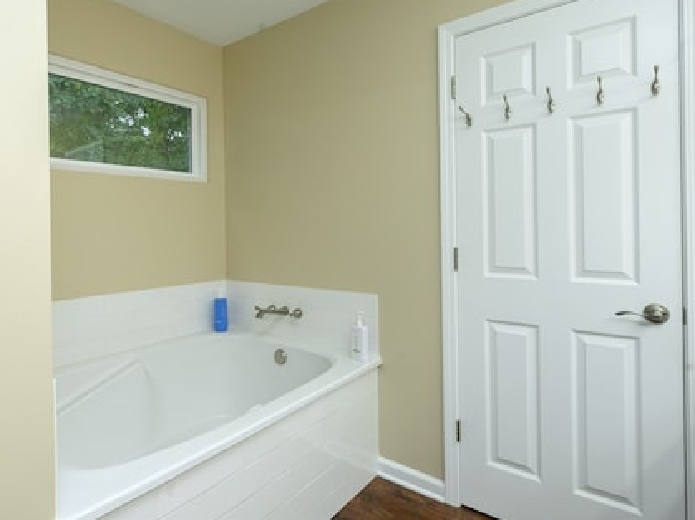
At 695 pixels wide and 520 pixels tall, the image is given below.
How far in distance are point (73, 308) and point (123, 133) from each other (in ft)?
3.11

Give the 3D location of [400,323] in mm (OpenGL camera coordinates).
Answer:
(228, -290, -2010)

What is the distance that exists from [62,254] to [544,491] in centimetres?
227

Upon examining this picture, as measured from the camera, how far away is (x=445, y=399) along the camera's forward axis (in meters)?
1.92

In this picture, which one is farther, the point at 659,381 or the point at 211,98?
the point at 211,98

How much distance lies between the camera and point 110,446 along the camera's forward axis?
175 cm

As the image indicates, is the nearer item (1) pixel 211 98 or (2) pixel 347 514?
(2) pixel 347 514

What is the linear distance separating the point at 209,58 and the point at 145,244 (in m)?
1.26

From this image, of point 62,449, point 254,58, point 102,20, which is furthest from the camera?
point 254,58

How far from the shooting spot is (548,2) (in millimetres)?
1578

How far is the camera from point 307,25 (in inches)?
84.3

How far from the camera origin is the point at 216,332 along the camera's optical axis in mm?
2443

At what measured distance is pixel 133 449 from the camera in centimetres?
186

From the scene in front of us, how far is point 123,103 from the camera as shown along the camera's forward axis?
6.52 ft

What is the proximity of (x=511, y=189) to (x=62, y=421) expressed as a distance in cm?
202

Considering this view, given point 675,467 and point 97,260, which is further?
point 97,260

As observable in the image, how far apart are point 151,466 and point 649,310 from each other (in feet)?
5.37

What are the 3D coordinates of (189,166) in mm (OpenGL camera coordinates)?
(-994, 590, -2374)

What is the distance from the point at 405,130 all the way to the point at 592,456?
1462 millimetres

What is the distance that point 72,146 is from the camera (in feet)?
5.78

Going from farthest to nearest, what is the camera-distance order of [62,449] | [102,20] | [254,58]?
[254,58] > [102,20] > [62,449]

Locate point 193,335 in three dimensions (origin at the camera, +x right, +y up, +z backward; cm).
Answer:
(-94, -44, -236)

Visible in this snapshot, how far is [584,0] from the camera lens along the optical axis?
60.5 inches
